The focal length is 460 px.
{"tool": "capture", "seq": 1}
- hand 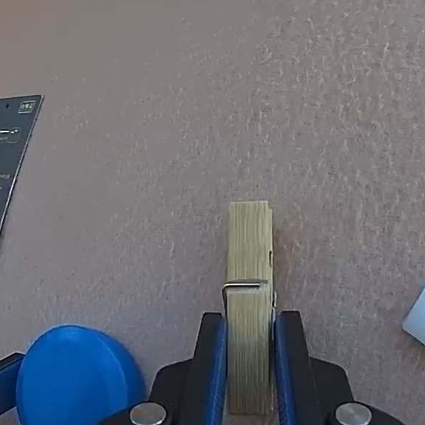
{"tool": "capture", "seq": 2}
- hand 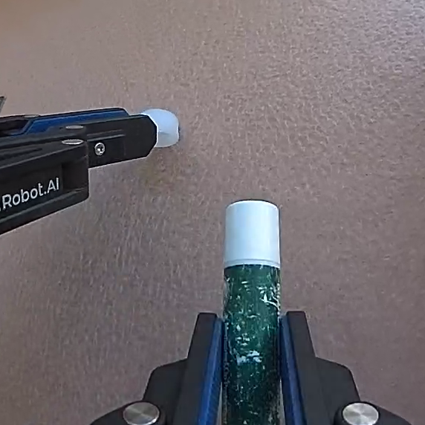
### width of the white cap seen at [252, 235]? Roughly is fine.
15 mm

